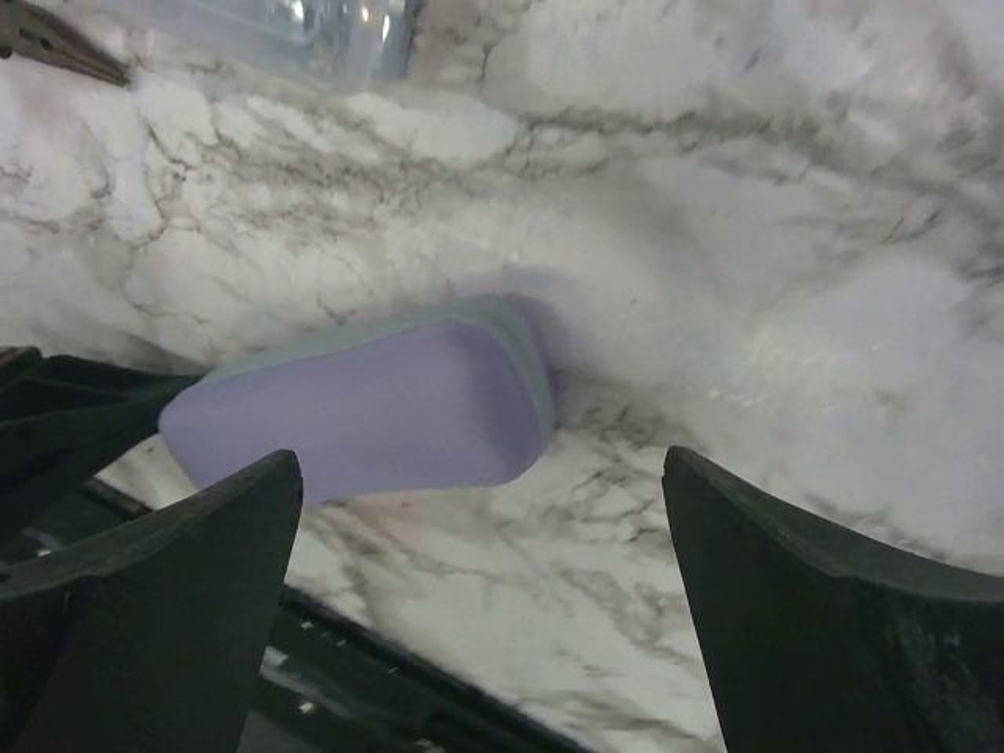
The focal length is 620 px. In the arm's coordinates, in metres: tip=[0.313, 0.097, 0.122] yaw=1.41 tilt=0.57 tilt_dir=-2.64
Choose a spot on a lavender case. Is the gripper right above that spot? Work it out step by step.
Lavender case: pixel (430, 399)
Going straight down, the gripper lands at: (594, 318)
Error right in the image ≈ -0.040 m
Error up in the image ≈ -0.013 m
Image right, in the arm's axes = (cos(yaw), sin(yaw)) = (cos(1.41), sin(1.41)) = (0.160, 0.987)
Image up, in the arm's axes = (-sin(yaw), cos(yaw)) = (-0.987, 0.160)
Move = error right × image right + error up × image up = -0.040 × (0.160, 0.987) + (-0.013) × (-0.987, 0.160) = (0.006, -0.042) m
Target = tip + move = (0.313, 0.097) + (0.006, -0.042) = (0.319, 0.055) m
Distance to move = √(0.006² + (-0.042)²) = 0.042 m
Lined up (within 0.02 m)? 0.042 ≥ 0.02, so no
